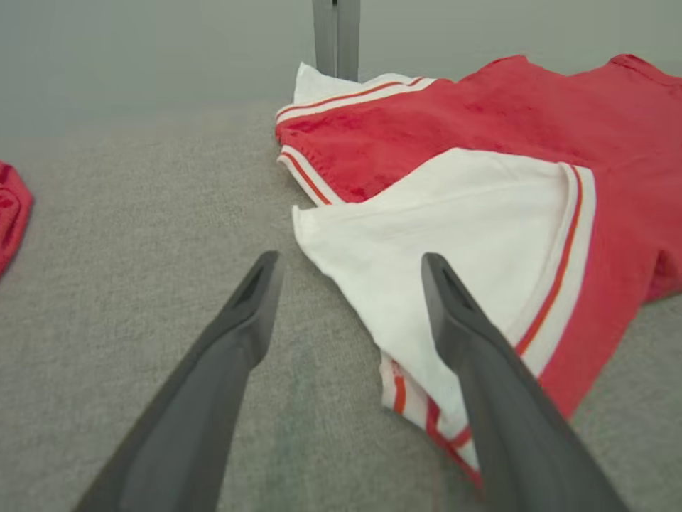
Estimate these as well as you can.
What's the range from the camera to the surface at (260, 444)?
~12cm

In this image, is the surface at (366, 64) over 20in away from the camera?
yes

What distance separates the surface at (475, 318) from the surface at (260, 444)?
~9cm

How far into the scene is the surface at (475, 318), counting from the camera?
~8cm

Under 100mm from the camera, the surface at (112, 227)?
no

